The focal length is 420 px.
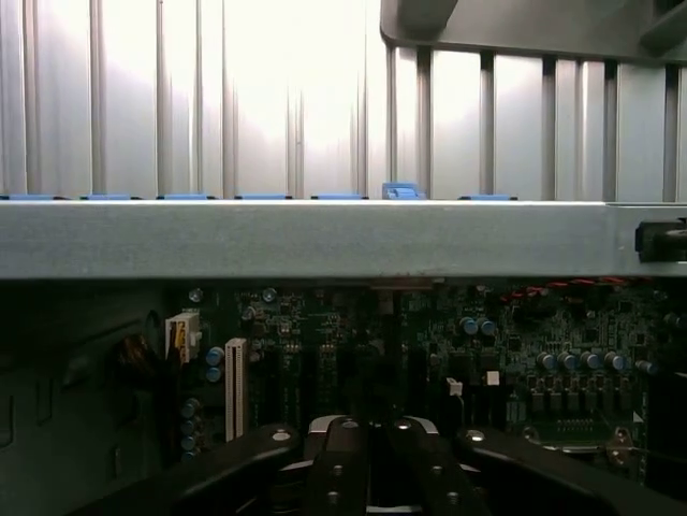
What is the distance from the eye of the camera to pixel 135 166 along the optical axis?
0.252 metres

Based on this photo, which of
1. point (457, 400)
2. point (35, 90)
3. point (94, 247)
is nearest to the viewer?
point (94, 247)

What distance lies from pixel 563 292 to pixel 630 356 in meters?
0.056

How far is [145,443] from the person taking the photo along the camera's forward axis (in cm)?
21.2

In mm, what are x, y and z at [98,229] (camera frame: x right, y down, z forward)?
(-52, -7, 89)

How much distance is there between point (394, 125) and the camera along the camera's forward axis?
0.259 m

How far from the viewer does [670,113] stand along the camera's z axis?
26.8 centimetres

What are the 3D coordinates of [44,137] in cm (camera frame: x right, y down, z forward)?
(-17.8, -7.5, 24.9)

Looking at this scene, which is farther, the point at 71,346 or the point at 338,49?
the point at 338,49

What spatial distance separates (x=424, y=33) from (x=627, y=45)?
127 mm

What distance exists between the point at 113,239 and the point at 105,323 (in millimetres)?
105

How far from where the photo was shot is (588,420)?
24.6 centimetres

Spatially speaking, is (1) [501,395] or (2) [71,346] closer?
(2) [71,346]

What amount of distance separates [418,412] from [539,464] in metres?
0.156

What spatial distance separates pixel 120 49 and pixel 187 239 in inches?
8.88

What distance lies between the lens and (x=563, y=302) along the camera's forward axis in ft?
0.804

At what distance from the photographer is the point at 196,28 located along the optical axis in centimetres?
25.3

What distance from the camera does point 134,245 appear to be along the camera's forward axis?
8.9 centimetres

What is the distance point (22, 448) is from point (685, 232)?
188 millimetres

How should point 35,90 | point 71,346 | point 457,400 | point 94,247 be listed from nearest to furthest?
point 94,247, point 71,346, point 457,400, point 35,90

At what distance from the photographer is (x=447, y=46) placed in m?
0.259

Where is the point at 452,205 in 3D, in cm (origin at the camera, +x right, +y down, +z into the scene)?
(2.4, -1.2, 9.2)

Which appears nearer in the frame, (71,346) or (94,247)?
(94,247)
